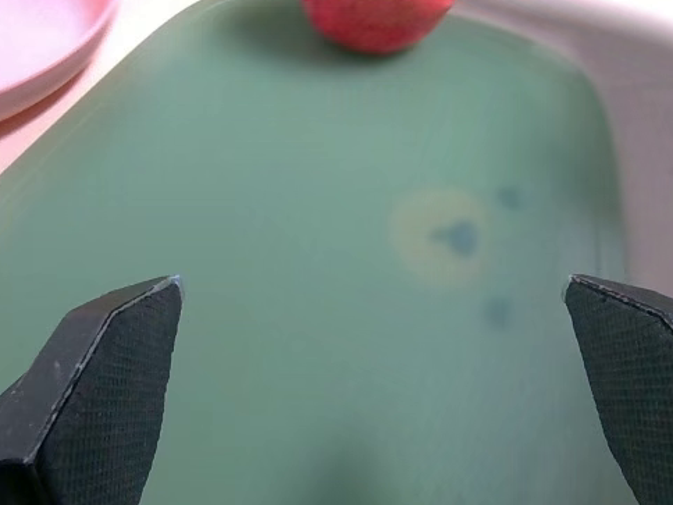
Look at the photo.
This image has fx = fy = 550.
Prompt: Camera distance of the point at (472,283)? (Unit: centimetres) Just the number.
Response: 17.7

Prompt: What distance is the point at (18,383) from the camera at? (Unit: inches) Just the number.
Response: 2.6

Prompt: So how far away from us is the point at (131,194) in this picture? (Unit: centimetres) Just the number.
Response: 18.9

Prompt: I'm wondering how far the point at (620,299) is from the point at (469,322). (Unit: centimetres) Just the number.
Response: 8.3

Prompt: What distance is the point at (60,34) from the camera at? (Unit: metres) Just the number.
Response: 0.246

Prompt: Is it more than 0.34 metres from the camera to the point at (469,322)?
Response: No

